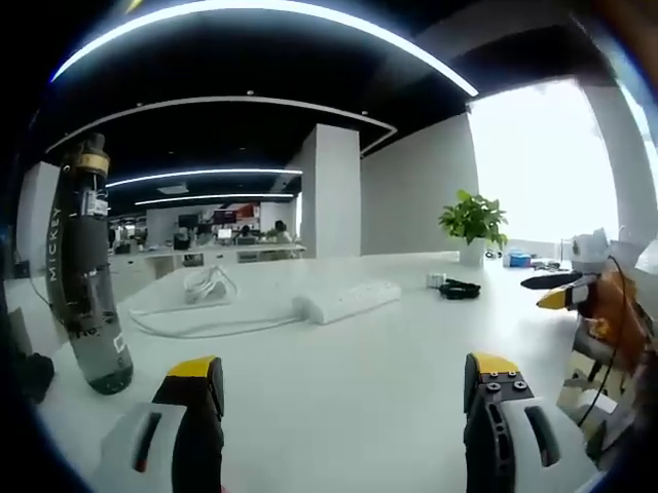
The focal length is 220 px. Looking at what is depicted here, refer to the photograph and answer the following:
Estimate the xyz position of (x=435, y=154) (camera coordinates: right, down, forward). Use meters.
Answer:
(1.312, -1.400, 2.527)

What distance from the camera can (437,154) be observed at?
98.04 inches

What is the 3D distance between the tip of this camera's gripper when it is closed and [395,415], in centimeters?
9.0

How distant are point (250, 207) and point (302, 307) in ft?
16.004

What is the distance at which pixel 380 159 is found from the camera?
344.7cm

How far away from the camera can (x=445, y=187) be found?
2.448 metres

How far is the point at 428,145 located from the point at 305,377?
321.9 centimetres

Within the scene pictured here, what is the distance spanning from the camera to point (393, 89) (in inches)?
83.88

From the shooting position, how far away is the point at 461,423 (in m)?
0.111

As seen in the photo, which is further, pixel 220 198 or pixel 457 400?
pixel 220 198

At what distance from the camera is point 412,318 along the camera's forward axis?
333mm

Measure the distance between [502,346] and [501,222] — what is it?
34.82 inches

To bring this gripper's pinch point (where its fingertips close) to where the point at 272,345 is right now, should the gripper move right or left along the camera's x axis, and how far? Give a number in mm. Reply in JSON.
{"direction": "left", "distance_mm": 81}

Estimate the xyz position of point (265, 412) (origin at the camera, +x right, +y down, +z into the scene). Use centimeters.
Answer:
(-6.0, 12.6, 13.6)

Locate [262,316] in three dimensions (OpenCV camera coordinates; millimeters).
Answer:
(-128, 100, 338)

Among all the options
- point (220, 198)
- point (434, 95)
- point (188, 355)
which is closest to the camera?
point (188, 355)

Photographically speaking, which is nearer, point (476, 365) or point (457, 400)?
point (476, 365)

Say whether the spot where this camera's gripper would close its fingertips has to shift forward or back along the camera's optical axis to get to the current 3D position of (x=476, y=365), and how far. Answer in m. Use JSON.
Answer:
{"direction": "back", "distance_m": 0.040}

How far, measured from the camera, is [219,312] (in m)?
0.338

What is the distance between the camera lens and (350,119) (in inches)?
115.09

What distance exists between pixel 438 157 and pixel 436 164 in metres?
0.110

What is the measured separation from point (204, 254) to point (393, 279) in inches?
83.05

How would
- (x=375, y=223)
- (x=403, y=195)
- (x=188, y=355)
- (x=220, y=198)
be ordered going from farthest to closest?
(x=220, y=198)
(x=375, y=223)
(x=403, y=195)
(x=188, y=355)

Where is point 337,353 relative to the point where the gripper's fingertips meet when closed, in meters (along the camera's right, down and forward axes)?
(0.001, 0.063, 0.113)

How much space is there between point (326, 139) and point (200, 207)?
3.297 meters

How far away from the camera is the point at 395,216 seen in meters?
3.245

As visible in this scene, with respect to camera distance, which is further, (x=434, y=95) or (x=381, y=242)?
(x=381, y=242)
